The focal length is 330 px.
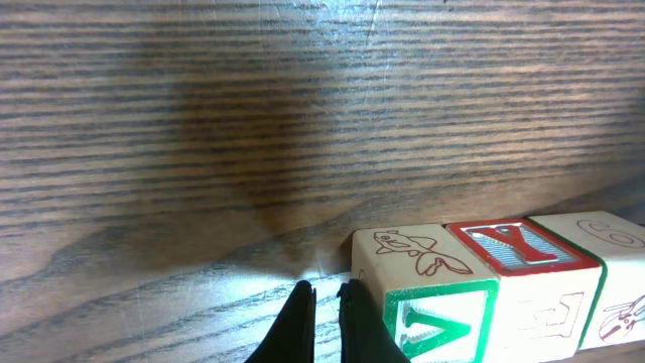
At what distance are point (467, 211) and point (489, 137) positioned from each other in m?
0.024

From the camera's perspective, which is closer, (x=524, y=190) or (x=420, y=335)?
(x=420, y=335)

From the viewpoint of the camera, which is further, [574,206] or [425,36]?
[574,206]

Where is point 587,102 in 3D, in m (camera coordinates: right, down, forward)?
(0.080, -0.024, 0.099)

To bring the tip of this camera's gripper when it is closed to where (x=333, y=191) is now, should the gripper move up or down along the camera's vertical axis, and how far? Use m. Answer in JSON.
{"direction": "up", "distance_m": 0.031}

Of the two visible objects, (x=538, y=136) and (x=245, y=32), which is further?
(x=538, y=136)

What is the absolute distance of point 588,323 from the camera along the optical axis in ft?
0.282

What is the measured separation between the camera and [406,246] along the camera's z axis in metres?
0.091

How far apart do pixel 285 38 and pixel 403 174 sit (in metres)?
0.050

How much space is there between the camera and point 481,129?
0.096 m

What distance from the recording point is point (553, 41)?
91mm

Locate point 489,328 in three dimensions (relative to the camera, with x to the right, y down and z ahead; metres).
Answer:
(0.041, 0.036, 0.081)

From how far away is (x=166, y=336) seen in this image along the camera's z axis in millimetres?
103

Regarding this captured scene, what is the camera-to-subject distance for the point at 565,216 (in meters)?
0.109

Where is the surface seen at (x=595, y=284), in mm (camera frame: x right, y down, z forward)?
(69, 26, 83)

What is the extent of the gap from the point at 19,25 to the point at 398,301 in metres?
0.104

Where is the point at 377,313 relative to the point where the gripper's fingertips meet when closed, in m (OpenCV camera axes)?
(0.013, -0.004, -0.022)

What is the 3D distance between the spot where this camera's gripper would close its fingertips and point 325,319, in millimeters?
19

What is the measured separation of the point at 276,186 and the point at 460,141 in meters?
0.055

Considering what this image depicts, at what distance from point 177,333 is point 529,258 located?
0.347ft

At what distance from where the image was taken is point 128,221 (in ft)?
0.292

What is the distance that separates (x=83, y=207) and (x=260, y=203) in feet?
0.152

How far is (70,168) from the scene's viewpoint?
0.082m

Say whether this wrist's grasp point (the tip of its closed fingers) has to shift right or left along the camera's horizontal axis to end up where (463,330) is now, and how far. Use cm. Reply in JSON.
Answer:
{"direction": "right", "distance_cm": 3.5}

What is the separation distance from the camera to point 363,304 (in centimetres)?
7.7
